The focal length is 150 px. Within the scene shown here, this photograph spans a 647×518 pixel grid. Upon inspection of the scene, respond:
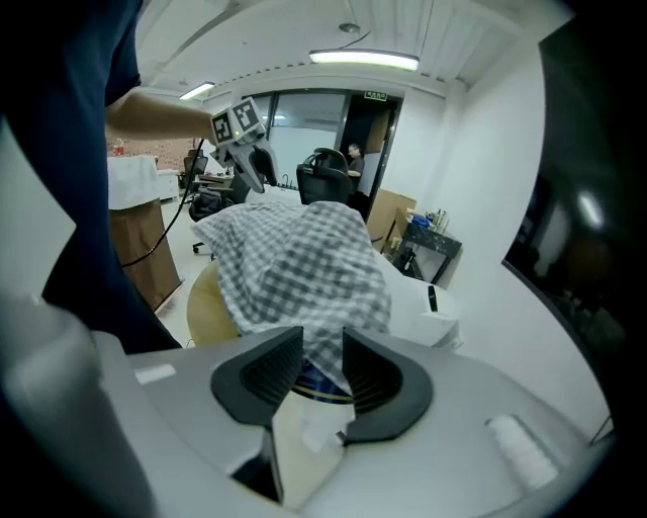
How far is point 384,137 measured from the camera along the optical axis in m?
2.220

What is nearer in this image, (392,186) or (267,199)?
(392,186)

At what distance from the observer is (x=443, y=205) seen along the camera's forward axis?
1522mm

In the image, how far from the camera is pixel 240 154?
0.255 metres

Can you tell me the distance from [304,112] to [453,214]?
3.113 meters

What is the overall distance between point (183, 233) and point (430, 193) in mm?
3575

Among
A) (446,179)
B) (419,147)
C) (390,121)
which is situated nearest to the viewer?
(446,179)

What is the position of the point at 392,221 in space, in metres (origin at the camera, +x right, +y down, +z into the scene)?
(1.099, -0.523, 2.310)

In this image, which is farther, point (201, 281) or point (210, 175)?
point (210, 175)

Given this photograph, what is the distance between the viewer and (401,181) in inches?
81.44

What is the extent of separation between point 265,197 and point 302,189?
1.716 meters

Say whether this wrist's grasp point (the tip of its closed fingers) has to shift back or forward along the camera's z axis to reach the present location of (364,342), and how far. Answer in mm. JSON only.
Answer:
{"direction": "back", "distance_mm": 21}

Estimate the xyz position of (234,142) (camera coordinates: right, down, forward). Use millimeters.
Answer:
(-179, -220, 236)

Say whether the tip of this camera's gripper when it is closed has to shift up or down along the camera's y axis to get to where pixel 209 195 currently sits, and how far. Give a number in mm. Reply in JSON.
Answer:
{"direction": "up", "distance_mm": 633}

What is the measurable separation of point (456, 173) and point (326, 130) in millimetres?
2298

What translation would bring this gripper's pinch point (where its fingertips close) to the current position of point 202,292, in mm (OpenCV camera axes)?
(-329, 56, 242)

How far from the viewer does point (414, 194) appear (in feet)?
6.755

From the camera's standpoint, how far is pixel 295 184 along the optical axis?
2988 millimetres

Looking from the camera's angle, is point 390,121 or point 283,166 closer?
point 390,121

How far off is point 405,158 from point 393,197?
2.090ft

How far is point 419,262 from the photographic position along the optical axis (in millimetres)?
1813

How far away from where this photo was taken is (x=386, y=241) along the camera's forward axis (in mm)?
2151

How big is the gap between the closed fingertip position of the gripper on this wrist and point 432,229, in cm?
140.0

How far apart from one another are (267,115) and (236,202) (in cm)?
263.3

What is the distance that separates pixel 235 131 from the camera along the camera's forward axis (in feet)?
0.674

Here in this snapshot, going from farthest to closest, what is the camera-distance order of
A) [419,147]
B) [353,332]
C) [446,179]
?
[419,147]
[446,179]
[353,332]

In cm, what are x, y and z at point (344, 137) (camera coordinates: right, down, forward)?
(36.1, -212.8, 238.3)
